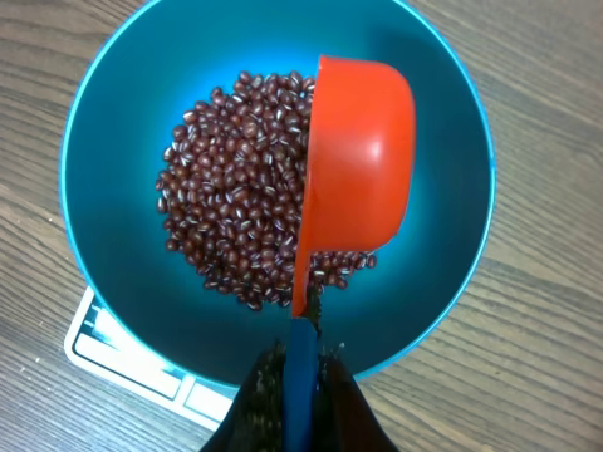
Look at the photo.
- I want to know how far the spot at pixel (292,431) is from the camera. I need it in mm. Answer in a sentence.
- In this image, the depth of the spot at pixel (292,431) is roughly 69 millimeters.
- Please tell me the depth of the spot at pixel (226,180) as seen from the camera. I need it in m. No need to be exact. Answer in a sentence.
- In camera coordinates, the spot at pixel (226,180) has a depth of 0.21 meters.
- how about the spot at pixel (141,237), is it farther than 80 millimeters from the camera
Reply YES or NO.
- YES
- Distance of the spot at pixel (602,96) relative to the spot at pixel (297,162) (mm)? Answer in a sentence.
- The spot at pixel (297,162) and the spot at pixel (602,96) sit about 216 millimeters from each other.
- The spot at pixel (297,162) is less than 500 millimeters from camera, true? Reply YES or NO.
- YES
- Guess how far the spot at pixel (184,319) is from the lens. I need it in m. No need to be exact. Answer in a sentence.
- Measured from the camera, the spot at pixel (184,319) is 0.18 meters away.
